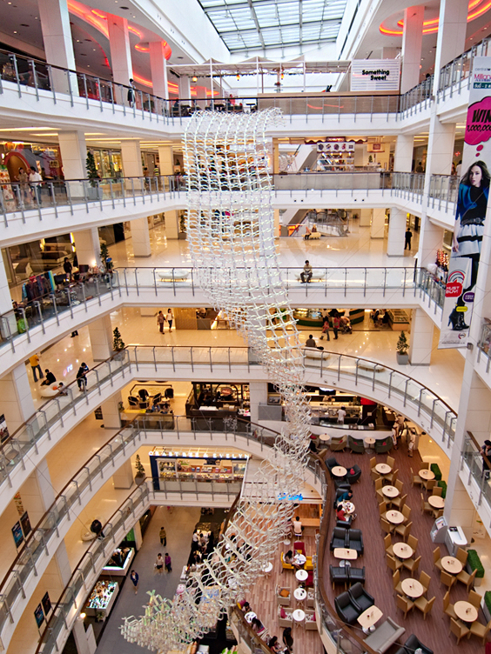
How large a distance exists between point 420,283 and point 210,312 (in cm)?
900

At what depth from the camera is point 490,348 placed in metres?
8.62

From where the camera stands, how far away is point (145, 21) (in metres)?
16.7

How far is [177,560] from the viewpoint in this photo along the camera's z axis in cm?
1773

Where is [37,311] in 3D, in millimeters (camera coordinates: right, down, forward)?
(-5030, -372, 11403)

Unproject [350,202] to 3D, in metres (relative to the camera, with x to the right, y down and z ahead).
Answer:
(4.05, -4.83, 18.10)

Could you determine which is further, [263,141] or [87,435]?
[87,435]

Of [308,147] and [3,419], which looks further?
[308,147]

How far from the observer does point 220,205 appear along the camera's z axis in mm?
7737

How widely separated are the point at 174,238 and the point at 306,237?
7.02m

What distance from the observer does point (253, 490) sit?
43.6 ft

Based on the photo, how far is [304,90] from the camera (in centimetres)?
1975

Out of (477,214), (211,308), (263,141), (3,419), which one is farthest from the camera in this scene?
(211,308)

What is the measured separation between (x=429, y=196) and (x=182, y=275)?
806cm

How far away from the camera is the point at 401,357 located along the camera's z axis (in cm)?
1568

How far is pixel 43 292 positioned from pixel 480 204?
10232mm

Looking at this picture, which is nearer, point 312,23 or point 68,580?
point 68,580

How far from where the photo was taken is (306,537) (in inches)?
579

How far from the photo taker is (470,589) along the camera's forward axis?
388 inches

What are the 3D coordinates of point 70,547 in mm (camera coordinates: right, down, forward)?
(-5450, 6852, 14745)

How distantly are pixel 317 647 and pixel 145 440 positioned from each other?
8996 millimetres

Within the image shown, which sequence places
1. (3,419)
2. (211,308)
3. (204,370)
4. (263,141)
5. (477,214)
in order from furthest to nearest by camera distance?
(211,308) > (204,370) > (3,419) > (477,214) > (263,141)

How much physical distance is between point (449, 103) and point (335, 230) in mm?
12743
